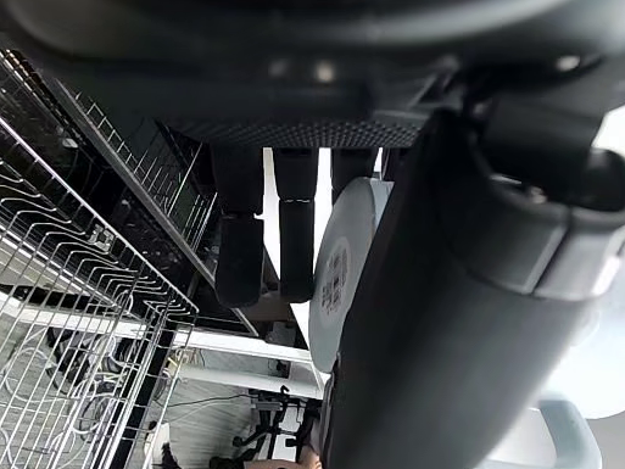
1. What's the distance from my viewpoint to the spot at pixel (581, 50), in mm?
42
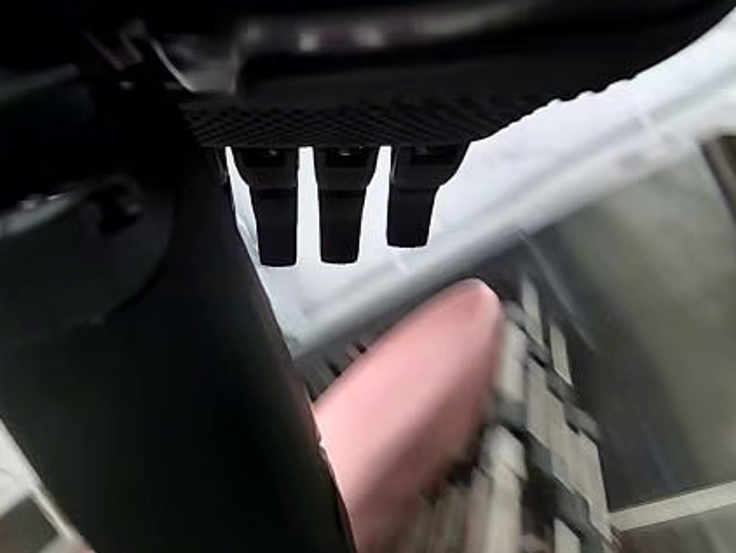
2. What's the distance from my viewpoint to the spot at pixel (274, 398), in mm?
65
